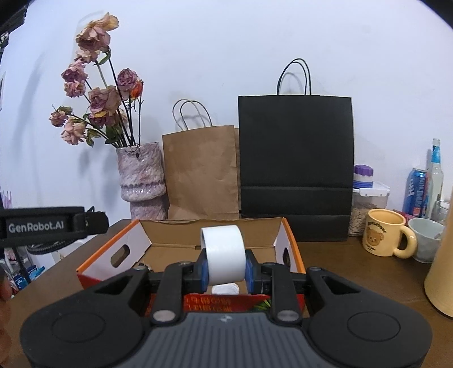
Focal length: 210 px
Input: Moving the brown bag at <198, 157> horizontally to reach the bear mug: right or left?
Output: right
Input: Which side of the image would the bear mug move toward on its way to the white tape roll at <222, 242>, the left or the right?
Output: left
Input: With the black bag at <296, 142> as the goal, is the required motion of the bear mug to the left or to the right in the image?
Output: left
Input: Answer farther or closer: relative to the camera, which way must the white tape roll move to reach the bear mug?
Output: farther
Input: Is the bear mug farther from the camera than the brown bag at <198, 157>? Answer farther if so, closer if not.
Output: closer
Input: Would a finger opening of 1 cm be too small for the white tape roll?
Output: yes
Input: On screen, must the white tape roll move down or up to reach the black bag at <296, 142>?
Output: up
